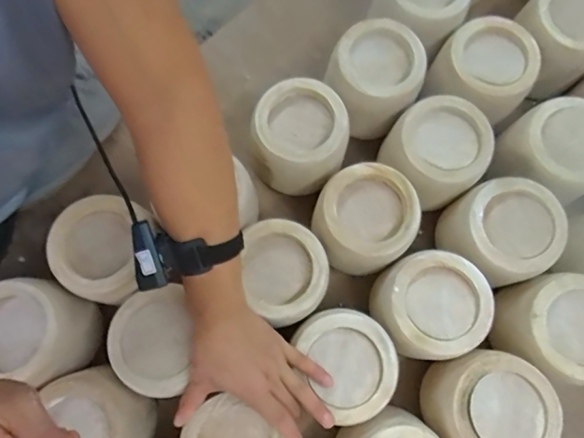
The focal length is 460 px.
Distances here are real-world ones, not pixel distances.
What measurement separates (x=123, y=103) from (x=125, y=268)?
0.234 meters

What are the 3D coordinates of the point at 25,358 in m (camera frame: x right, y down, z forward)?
(-0.308, 0.161, 0.525)

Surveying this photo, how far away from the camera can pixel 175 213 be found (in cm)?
41.9

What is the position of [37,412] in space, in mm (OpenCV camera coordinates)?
(-182, 138, 325)

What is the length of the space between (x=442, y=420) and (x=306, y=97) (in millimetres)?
433

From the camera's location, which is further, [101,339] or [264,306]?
[101,339]

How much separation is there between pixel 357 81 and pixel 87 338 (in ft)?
1.606

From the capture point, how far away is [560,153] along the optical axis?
0.587 m

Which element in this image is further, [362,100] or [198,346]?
[362,100]

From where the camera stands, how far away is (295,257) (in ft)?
1.862

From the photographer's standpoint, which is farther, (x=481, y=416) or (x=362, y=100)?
(x=362, y=100)

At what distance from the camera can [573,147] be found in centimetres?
58.5

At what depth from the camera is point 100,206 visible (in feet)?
1.829

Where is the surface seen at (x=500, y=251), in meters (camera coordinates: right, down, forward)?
(0.251, 0.040, 0.552)

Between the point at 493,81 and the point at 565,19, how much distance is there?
134 mm

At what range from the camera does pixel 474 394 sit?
0.514 metres

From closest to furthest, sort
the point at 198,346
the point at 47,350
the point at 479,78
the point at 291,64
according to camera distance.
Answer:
1. the point at 198,346
2. the point at 47,350
3. the point at 479,78
4. the point at 291,64

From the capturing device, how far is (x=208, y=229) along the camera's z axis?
43.1 cm

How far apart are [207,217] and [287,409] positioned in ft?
0.768

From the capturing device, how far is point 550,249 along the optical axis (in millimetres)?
553

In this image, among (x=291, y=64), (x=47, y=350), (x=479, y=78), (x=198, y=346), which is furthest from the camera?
(x=291, y=64)

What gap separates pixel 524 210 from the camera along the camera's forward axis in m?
0.577

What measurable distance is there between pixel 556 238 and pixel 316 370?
1.092 feet
